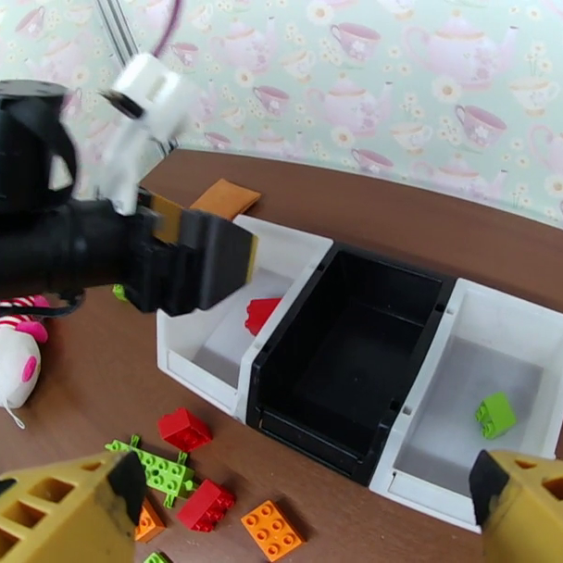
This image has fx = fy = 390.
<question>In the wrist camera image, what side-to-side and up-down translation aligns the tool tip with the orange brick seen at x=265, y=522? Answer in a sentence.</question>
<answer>Before approaching the orange brick seen at x=265, y=522, the arm must first move 4.5 cm to the left and 21.4 cm down.</answer>
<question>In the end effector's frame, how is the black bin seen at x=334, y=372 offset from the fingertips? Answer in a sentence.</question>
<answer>In the gripper's frame, the offset from the fingertips to the black bin seen at x=334, y=372 is 1.4 cm to the right, 15.7 cm down and 23.1 cm forward.</answer>
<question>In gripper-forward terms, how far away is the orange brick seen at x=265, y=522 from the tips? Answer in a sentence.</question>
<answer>Ignoring sideways offset, the orange brick seen at x=265, y=522 is ahead of the fingertips along the gripper's pointing direction by 9.7 cm.</answer>
